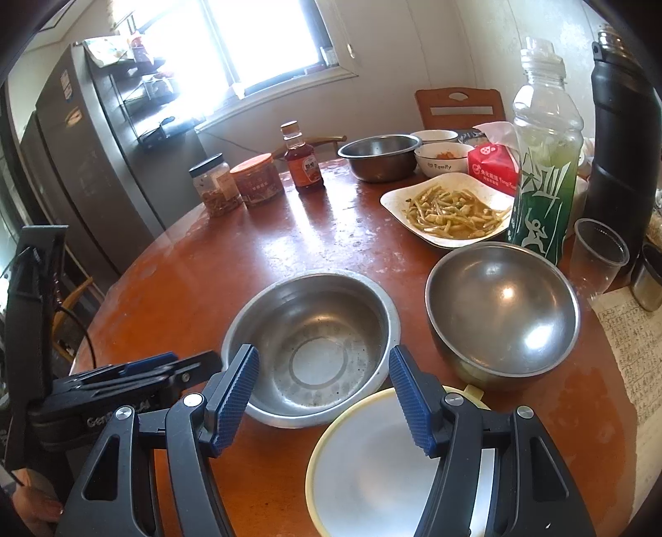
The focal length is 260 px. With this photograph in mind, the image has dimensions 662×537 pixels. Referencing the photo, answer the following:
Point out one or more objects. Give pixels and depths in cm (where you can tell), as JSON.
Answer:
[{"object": "cream-rimmed bowl", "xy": [372, 467], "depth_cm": 13.5}, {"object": "black flask", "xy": [621, 124]}, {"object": "wide steel bowl", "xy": [315, 343], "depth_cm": 23.4}, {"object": "green bottle", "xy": [542, 165]}]

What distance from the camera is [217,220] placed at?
55.5cm

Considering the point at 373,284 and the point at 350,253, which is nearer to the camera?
the point at 373,284

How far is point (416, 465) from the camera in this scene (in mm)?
130

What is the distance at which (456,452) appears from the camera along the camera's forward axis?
0.051m

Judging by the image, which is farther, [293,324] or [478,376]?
[293,324]

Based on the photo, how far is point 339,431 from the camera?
0.129m

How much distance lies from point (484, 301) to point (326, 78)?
1294 mm

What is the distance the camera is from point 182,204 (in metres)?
1.038

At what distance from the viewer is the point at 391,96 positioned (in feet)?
3.258

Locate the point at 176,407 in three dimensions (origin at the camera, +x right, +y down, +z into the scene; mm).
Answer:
(-51, 42, 68)

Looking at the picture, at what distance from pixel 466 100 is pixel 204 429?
1280 millimetres

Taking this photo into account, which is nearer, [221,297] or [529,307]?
[529,307]

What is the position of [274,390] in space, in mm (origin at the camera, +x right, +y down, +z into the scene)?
(-45, 95, 206)

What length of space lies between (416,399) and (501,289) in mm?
142

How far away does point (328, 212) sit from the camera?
0.417m

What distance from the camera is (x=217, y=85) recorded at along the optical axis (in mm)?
1009

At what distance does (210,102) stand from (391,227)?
1.367 m
